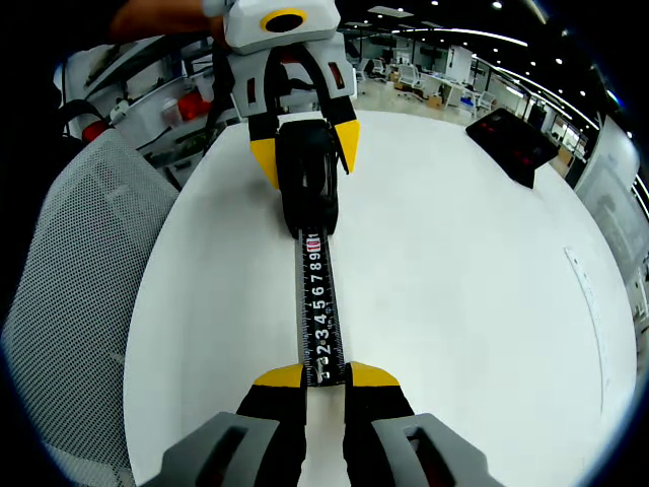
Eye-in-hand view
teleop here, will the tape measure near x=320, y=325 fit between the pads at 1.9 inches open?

yes

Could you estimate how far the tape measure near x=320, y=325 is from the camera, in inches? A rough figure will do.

5

